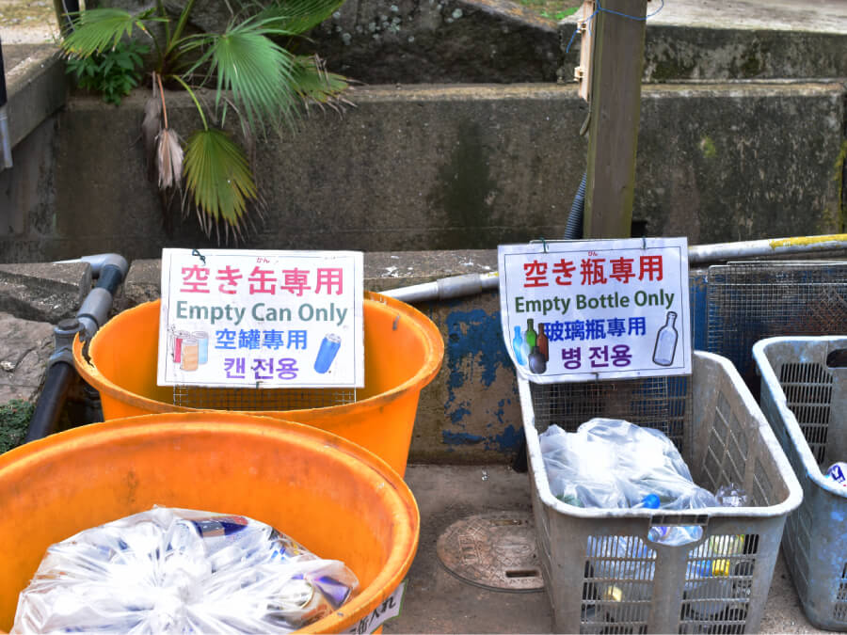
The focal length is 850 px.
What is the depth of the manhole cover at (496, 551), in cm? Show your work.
Edges: (436, 552), (538, 552)
Physical size ≈ 37.1 cm
Size in pixels = 538 − 436 = 102 px
Depth = focal length × physical size ÷ size in pixels = 850 × 37.1 ÷ 102 = 309.2 cm
